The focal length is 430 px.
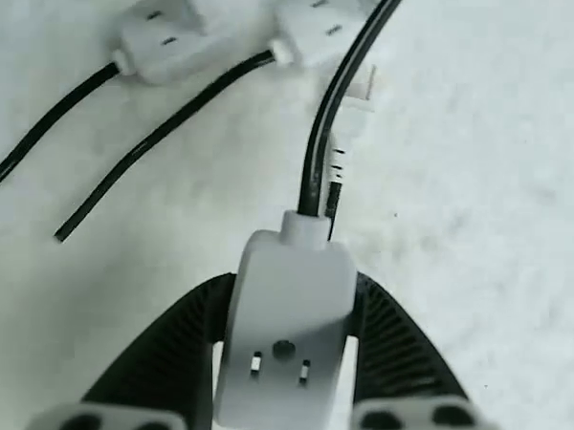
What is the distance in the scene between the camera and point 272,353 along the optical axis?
11.0 cm

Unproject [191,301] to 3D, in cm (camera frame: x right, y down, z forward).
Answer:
(-2.5, 2.3, 11.3)

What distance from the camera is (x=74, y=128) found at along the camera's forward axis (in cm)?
20.3

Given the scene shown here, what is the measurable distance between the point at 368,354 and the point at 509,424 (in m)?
0.160

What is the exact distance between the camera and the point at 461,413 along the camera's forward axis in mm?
77

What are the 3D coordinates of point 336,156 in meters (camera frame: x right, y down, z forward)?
(0.023, -0.027, 0.199)

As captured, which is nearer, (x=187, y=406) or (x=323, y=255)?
(x=187, y=406)

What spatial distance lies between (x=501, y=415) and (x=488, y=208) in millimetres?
100

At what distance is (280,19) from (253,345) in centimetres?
14.1

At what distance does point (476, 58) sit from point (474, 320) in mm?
121

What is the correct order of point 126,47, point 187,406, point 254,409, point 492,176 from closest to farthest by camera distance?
1. point 187,406
2. point 254,409
3. point 126,47
4. point 492,176

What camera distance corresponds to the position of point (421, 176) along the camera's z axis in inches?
7.94

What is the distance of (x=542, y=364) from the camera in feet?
0.683

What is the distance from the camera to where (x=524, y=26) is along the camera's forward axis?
19.6cm

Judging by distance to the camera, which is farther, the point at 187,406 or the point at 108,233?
the point at 108,233

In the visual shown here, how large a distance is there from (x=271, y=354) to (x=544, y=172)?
6.37 inches

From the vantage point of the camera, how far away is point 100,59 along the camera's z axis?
0.201m

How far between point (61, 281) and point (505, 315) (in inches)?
8.29

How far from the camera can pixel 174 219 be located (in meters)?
0.205

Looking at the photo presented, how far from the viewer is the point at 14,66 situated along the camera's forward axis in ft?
0.663

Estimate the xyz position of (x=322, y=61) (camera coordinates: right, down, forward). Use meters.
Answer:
(0.016, -0.067, 0.191)

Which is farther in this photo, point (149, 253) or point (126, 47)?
point (149, 253)

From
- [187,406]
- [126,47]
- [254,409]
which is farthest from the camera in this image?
[126,47]
